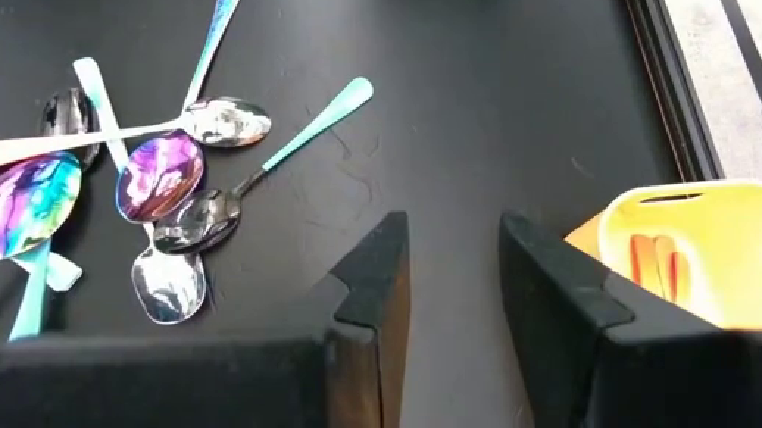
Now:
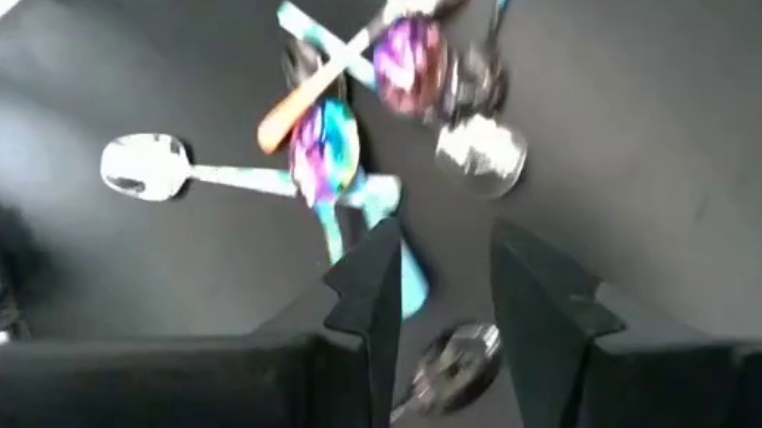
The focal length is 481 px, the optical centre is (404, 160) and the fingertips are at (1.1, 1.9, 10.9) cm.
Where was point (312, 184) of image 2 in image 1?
out of view
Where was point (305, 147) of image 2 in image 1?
[16, 185]
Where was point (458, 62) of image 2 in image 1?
[199, 197]
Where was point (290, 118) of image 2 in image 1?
[22, 153]
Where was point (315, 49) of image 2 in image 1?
[87, 116]
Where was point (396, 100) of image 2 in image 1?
[128, 197]
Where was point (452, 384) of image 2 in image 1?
out of view
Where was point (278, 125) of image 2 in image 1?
[6, 152]
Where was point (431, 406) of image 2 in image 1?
out of view
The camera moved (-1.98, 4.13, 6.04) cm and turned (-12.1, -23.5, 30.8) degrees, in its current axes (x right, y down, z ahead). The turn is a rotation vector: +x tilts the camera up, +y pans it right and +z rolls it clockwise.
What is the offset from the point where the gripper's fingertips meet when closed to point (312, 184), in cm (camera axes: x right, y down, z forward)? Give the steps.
Same point in image 1: out of view, so can't triangulate
Estimated depth ≈ 26.7 cm
Right of the camera = (x - centre x) · depth / focal length = (312 - 404) · 26.7 / 481 = -5.1 cm
Down from the camera = (y - centre y) · depth / focal length = (184 - 160) · 26.7 / 481 = 1.3 cm
From the fingertips = (right, down, depth) - fingertips = (-5.1, 1.3, 26.7) - (1.1, 1.9, 10.9) = (-6.2, -0.6, 15.8) cm
Between the fingers? no
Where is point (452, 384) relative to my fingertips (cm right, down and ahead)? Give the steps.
Same point in image 1: out of view, so can't triangulate
Estimated depth ≈ 24.4 cm
Right of the camera = (x - centre x) · depth / focal length = (452 - 404) · 24.4 / 481 = 2.4 cm
Down from the camera = (y - centre y) · depth / focal length = (384 - 160) · 24.4 / 481 = 11.4 cm
From the fingertips = (right, down, depth) - fingertips = (2.4, 11.4, 24.4) - (1.1, 1.9, 10.9) = (1.3, 9.5, 13.5) cm
Between the fingers? no
